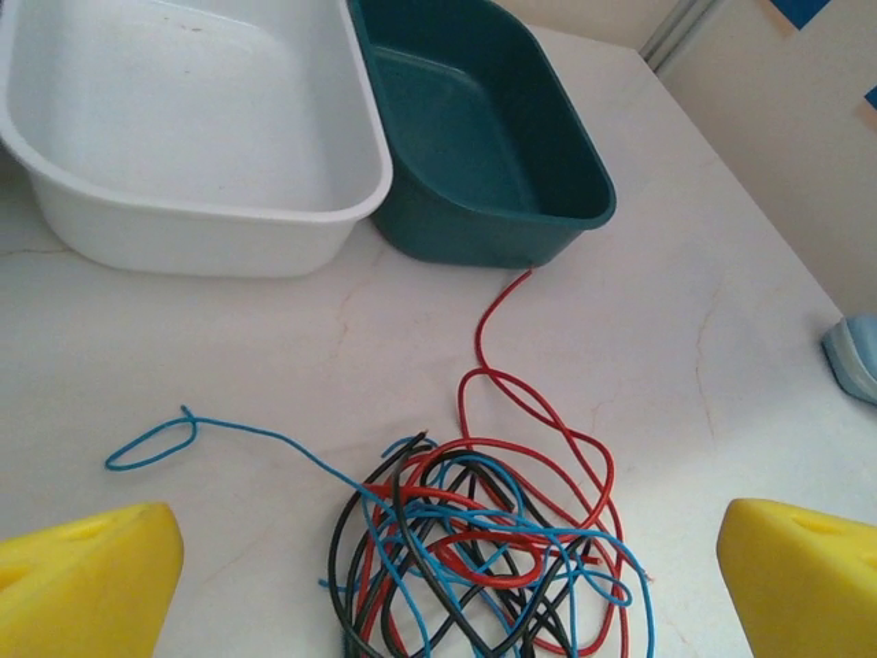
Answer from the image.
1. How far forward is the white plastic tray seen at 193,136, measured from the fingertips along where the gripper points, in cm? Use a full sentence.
Looking down the gripper's axis, the fingertips are behind the white plastic tray seen at 193,136 by 26 cm.
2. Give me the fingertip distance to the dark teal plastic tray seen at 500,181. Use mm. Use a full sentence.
Measured at the fingertips, my distance to the dark teal plastic tray seen at 500,181 is 359 mm.
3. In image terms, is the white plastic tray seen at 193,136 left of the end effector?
yes
